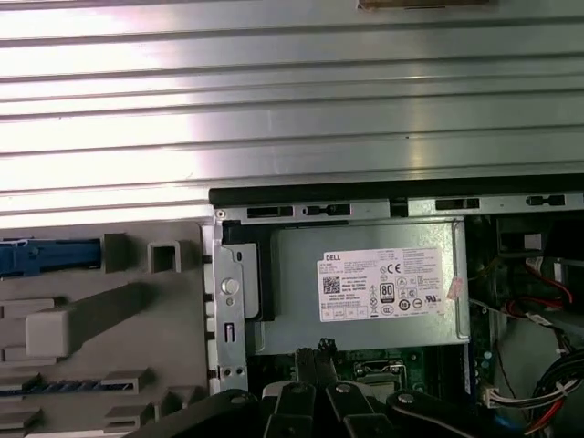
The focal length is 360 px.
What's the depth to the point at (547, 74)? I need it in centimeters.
Approx. 38.9 cm
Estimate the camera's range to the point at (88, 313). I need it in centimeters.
Approx. 26.1 cm
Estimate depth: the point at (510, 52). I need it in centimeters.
Approx. 38.8 cm
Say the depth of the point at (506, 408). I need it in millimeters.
Approx. 339 mm
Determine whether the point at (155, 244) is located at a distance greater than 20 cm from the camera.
Yes
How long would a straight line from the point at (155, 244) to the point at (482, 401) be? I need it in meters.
Approx. 0.346 m
